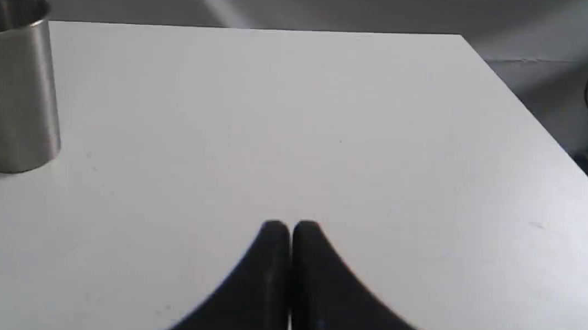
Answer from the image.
Quick one: depth of point (x=203, y=157), in centimetres?
42.5
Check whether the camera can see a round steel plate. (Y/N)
N
Locate the table and estimate the distance from the camera (centimetres).
(x=477, y=150), 48.8 centimetres
